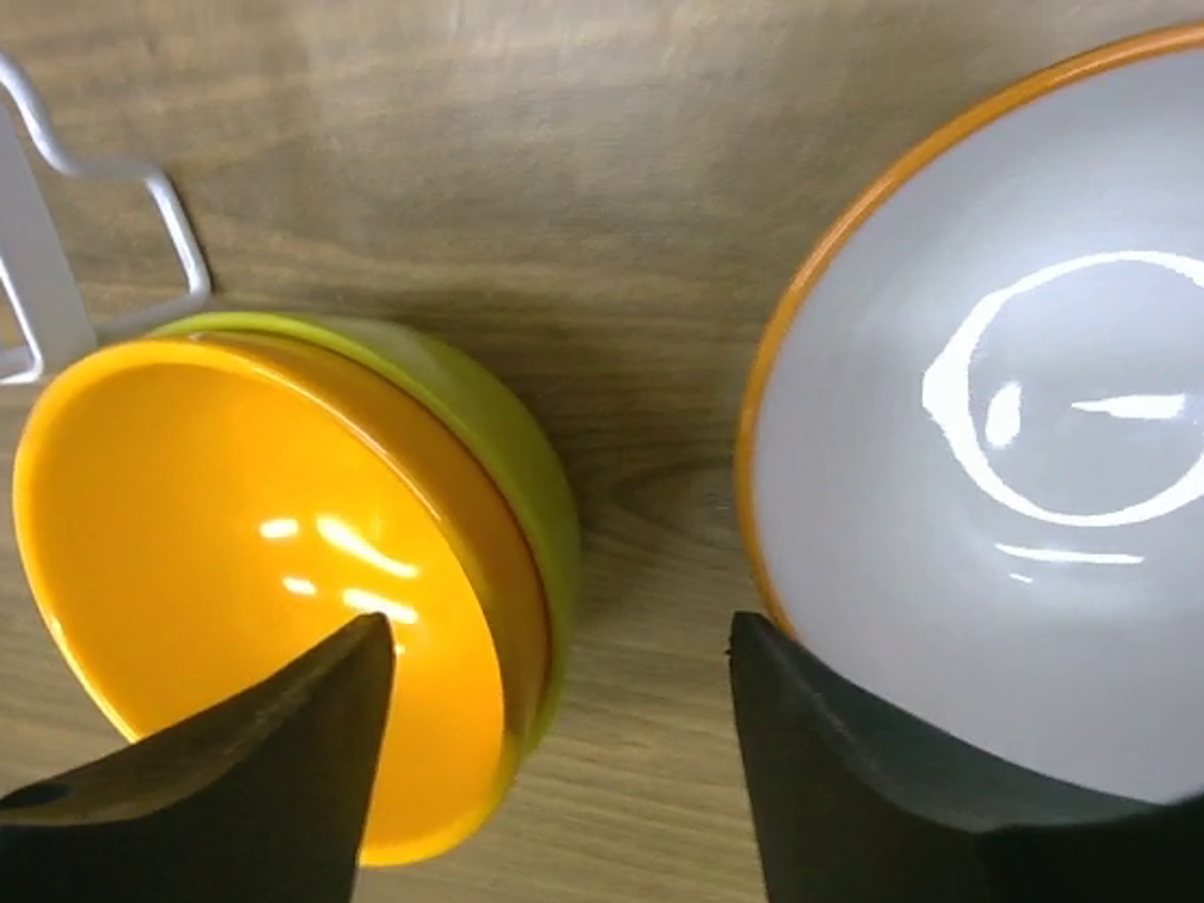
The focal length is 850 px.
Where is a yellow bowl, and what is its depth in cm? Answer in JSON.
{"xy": [228, 496], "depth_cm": 19.2}
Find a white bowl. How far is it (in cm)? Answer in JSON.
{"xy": [1008, 460], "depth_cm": 15.7}
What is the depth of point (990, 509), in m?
0.161
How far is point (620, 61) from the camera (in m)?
0.157
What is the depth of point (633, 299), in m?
0.176
